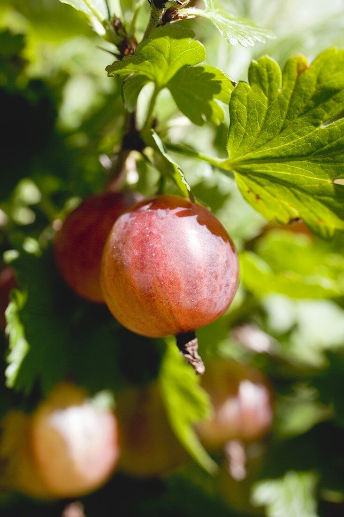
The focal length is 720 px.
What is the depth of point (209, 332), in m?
0.129
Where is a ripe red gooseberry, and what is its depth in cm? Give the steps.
Pixel: (169, 268)
Opposite edges: (156, 336), (179, 198)
Apparent span = √((179 − 156)² + (336 − 198)²) = 140 px
Physical span ≈ 1.8 cm
Depth = focal length × physical span ÷ apparent span = 720 × 1.8 ÷ 140 = 9.3 cm
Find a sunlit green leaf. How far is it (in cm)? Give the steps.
Pixel: (185, 403)
Opposite edges: (168, 343), (209, 471)
Apparent span = √((209 − 168)² + (471 − 343)²) = 134 px
Physical span ≈ 2.5 cm
Depth = focal length × physical span ÷ apparent span = 720 × 2.5 ÷ 134 = 13.4 cm
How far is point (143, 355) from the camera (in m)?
0.135
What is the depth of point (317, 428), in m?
0.161
